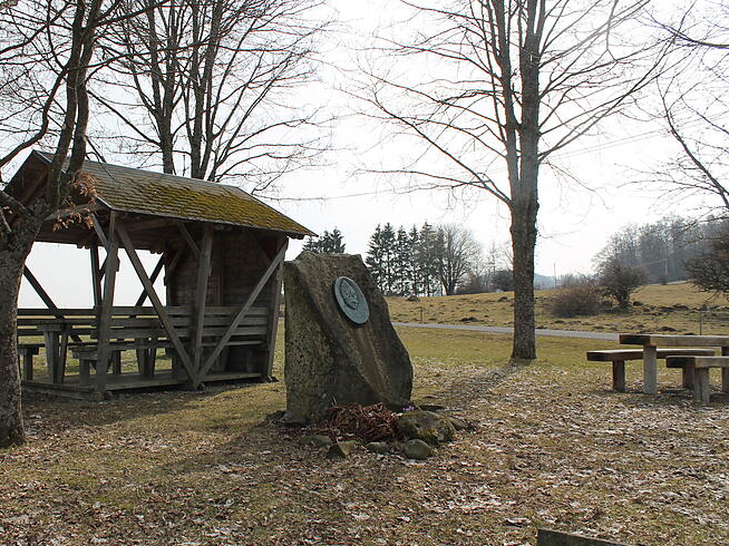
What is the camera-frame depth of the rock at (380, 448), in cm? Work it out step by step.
Edge pixels: (366, 447), (391, 447)
Actual span across the view ≈ 28.9 cm
Span in the image = 391 − 366 = 25 px
Focal length ≈ 610 px
Depth = focal length × actual span ÷ span in the image = 610 × 28.9 ÷ 25 = 705.2 cm
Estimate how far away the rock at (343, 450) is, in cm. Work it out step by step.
Edge pixels: (328, 450), (356, 448)
Actual span across the view ≈ 32.4 cm
Span in the image = √((356 − 328)² + (450 − 448)²) = 28 px
Depth = focal length × actual span ÷ span in the image = 610 × 32.4 ÷ 28 = 705.9 cm
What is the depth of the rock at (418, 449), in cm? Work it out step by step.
Edge pixels: (403, 449), (433, 449)
Actual span across the view ≈ 33.9 cm
Span in the image = 433 − 403 = 30 px
Depth = focal length × actual span ÷ span in the image = 610 × 33.9 ÷ 30 = 689.3 cm
